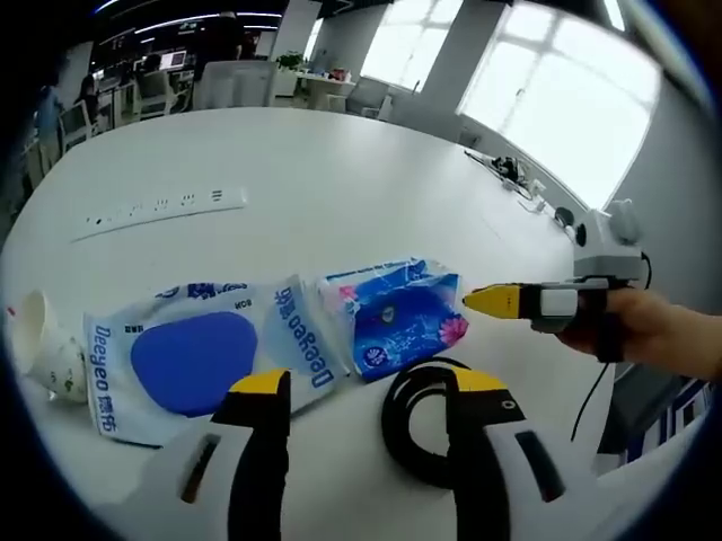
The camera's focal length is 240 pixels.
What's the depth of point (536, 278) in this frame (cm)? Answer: ~38.3 cm
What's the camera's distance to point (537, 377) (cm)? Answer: ~22.2 cm
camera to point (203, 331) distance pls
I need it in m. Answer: ~0.141 m
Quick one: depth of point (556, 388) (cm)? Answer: ~21.7 cm
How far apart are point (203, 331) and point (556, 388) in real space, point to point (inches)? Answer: ~15.9 in
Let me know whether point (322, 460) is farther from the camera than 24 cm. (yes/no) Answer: No
